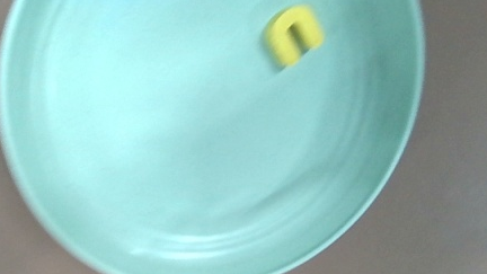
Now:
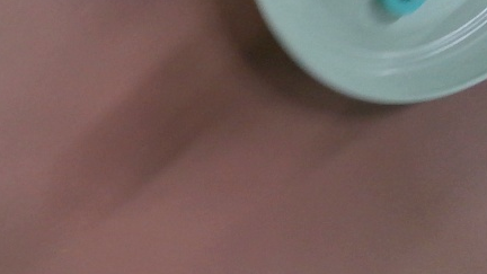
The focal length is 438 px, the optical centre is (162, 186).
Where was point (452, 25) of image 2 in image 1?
[252, 220]
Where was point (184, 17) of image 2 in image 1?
out of view
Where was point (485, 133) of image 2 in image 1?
out of view
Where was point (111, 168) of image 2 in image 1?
out of view
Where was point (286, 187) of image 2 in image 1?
out of view
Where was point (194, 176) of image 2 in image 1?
out of view
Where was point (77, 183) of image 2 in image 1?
out of view
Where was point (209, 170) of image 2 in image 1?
out of view
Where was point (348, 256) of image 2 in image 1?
out of view
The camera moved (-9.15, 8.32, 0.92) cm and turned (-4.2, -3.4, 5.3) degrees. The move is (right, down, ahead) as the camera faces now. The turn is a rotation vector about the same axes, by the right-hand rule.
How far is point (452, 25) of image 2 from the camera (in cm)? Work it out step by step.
In image 1: (252, 220)
Lens distortion: small
Corrected for the turn = (252, 220) rotated by (4.2, 3.4, -5.3) degrees = (281, 178)
Parallax in x = 281 - 452 = -171 px
Pixels from centre = 281 - 162 = 119 px
Depth = (focal length · move right - pixels from centre · move ahead) / parallax = (438 · (-9.15) - 119 · 0.92) / (-171) = (-4007.7 - 109.48) / (-171) = -4117.18 / (-171) = 24.1 cm
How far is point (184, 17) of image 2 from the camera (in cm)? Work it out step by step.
In image 1: out of view, so can't triangulate
Depth ≈ 22.0 cm
